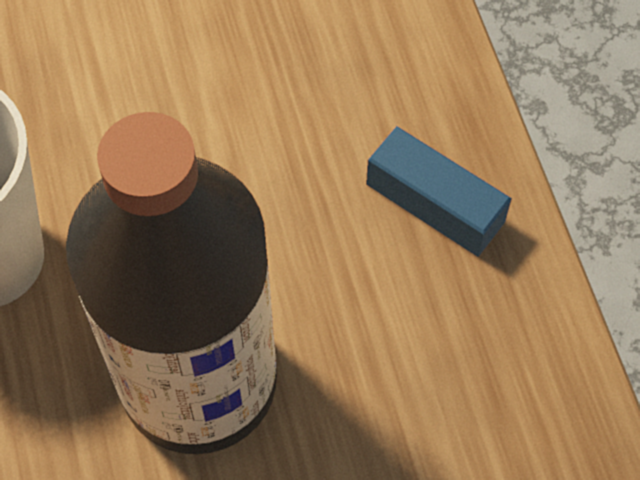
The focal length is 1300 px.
Input: Estimate the true distance between the block @ (437,191) and the bottle @ (176,287).
Output: The straight-line distance between the block @ (437,191) and the bottle @ (176,287) is 194 mm.
Input: Estimate the true distance between the point at (285,322) and the point at (538,463).
Output: The straight-line distance between the point at (285,322) and the point at (538,463) is 128 mm.
Input: Estimate the true distance between the point at (230,431) and the point at (317,118).
Output: The straight-line distance between the point at (230,431) and the point at (317,118) is 171 mm.
Input: Estimate the true distance between the point at (404,219) and the point at (92,255).
Output: The straight-line distance between the point at (404,219) and the point at (92,255) is 214 mm.
Input: What's the camera depth reading for the block @ (437,191)?
Output: The block @ (437,191) lies at roughly 589 mm from the camera.
Input: What distance is the bottle @ (176,287) from the camera at?
Output: The bottle @ (176,287) is at a depth of 428 mm.
Input: For this image, determine the depth of the point at (285,322).
Output: The point at (285,322) appears at a camera distance of 588 mm.
Input: Work out how far the point at (317,118) is from the camera's viewpoint.
Output: The point at (317,118) sits 637 mm from the camera.
